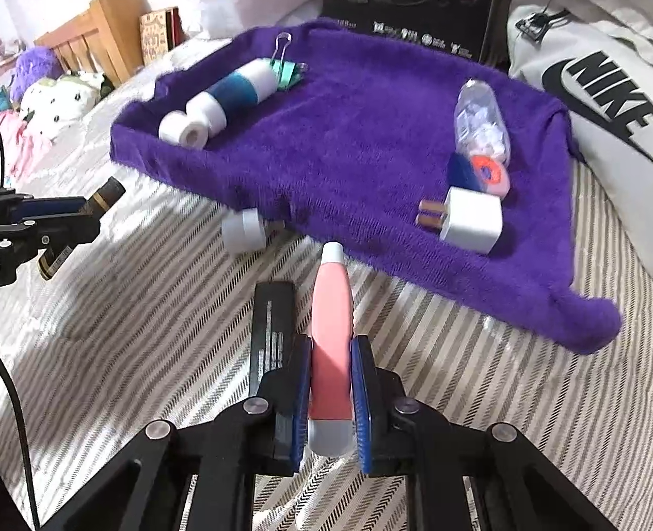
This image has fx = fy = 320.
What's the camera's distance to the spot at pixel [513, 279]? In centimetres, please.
11.9
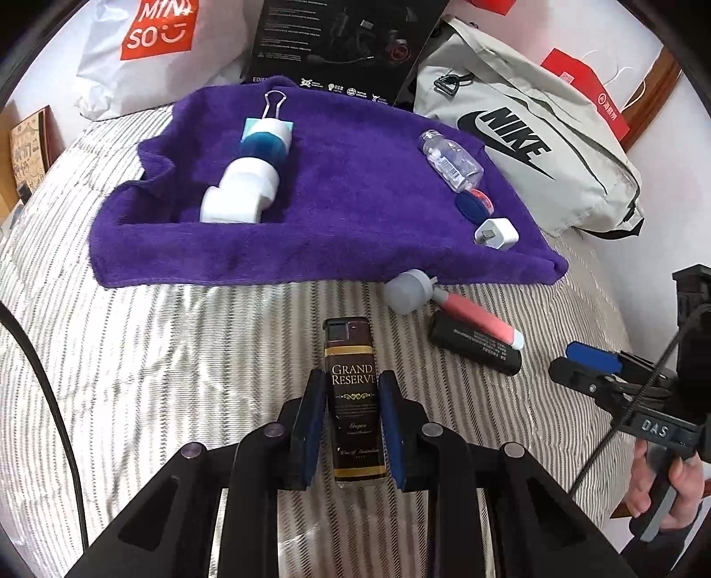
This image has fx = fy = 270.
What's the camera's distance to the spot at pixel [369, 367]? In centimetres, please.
11.7
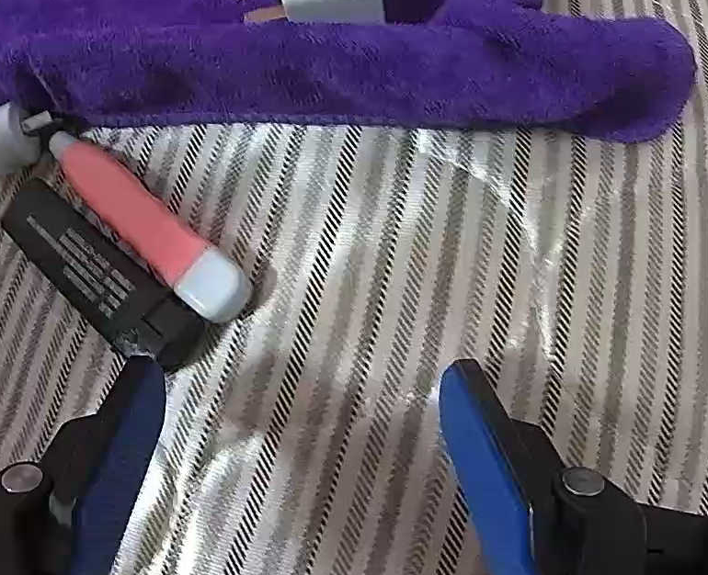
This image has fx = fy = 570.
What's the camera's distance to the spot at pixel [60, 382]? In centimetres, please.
14.1
